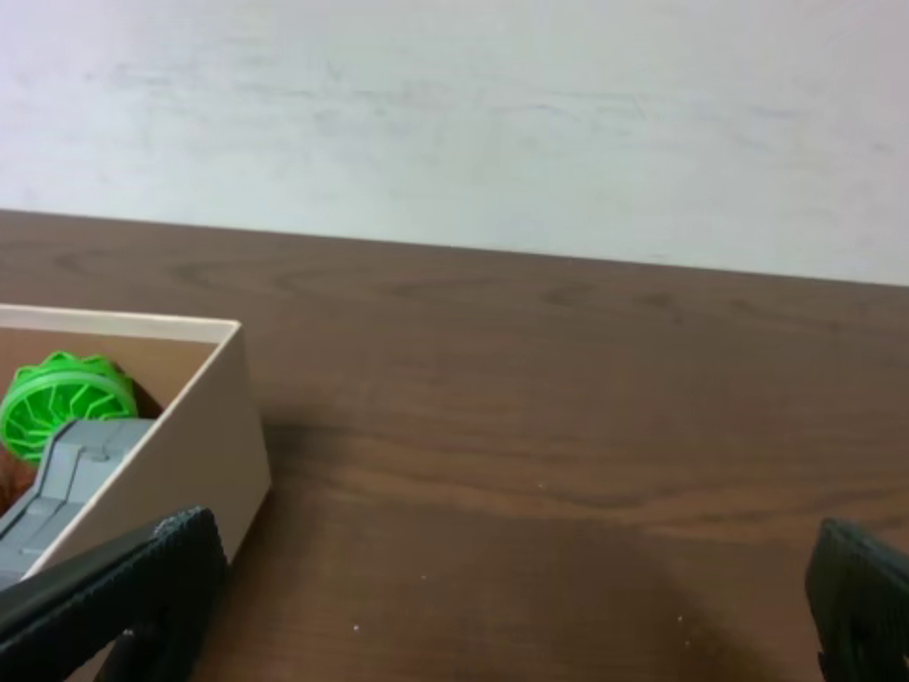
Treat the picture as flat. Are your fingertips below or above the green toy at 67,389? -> below
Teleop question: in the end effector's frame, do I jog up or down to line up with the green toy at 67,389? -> down
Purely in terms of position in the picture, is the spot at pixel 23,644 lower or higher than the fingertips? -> lower
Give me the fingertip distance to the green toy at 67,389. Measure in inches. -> about 9.9 inches
